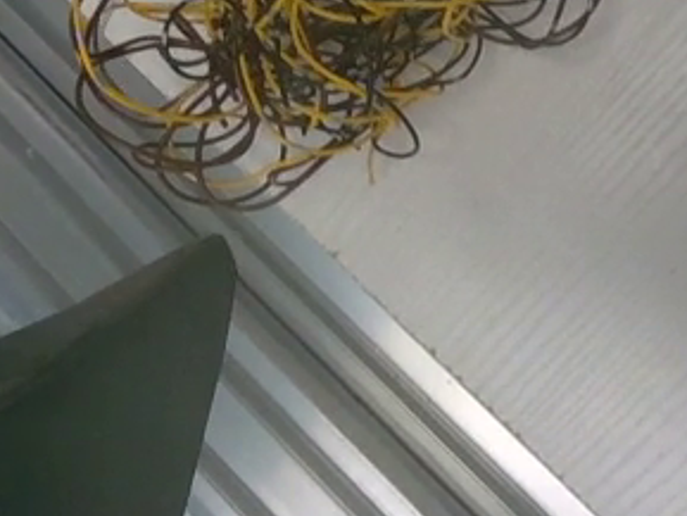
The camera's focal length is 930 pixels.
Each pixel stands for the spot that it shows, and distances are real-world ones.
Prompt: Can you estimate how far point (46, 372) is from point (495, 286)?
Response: My estimate is 21.2 centimeters.

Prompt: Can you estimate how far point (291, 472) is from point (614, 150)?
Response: My estimate is 15.3 centimeters.

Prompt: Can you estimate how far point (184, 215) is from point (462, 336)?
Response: My estimate is 10.7 centimeters.

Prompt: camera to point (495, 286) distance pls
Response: The depth is 29.4 centimeters.

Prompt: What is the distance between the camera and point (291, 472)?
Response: Looks like 32.7 centimeters.

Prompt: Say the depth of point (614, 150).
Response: I'd say 27.5 centimeters.

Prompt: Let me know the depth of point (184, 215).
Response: Looks like 33.4 centimeters.

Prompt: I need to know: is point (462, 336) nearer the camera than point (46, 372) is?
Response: nope

